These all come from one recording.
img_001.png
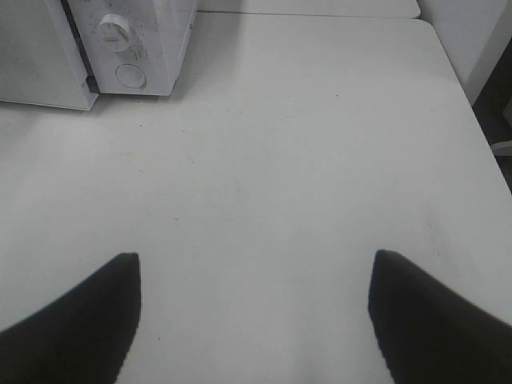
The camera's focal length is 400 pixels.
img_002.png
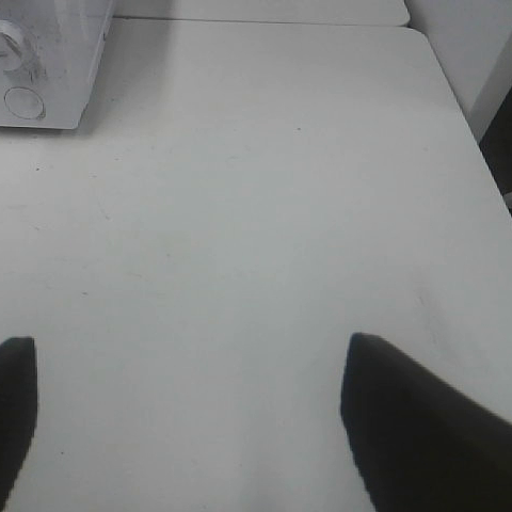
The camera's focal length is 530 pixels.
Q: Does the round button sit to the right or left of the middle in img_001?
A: left
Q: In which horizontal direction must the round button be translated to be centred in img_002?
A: right
